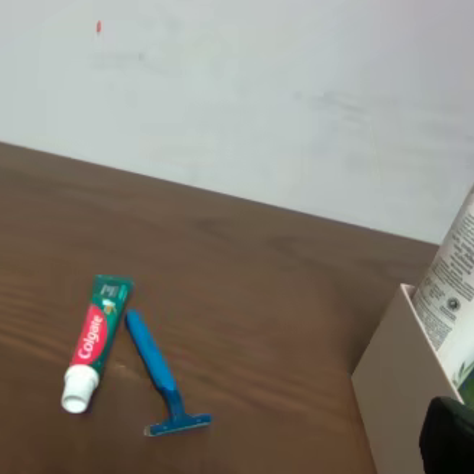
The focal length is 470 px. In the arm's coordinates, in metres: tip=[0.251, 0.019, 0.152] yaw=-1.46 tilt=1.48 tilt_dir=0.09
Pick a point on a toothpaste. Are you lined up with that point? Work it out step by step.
Toothpaste: at (94, 344)
Spot straight below the gripper: below the image
Gap right in the image ≈ -0.034 m
Gap up in the image ≈ 0.175 m
Image right, in the arm's axes = (cos(yaw), sin(yaw)) = (cos(-1.46), sin(-1.46)) = (0.111, -0.994)
Image up, in the arm's axes = (-sin(yaw), cos(yaw)) = (0.994, 0.111)
Move = gap right * image right + gap up * image up = -0.034 * (0.111, -0.994) + 0.175 * (0.994, 0.111) = (0.170, 0.053) m
Target = tip + move = (0.251, 0.019) + (0.170, 0.053) = (0.421, 0.072) m
Distance to move = sqrt(0.170^2 + 0.053^2) = 0.178 m
Lined up (within 0.02 m)? 0.178 >= 0.02, so no
